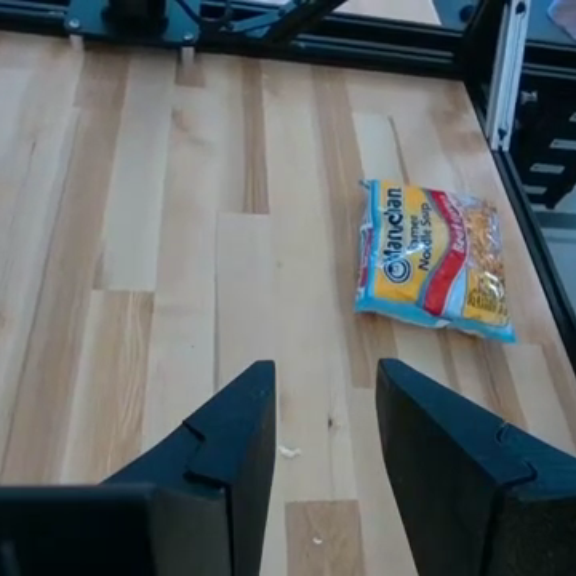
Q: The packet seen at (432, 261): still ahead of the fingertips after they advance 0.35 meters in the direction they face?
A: No
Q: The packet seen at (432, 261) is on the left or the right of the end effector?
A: Right
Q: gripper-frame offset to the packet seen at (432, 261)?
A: Right by 0.104 meters, down by 0.053 meters and forward by 0.272 meters
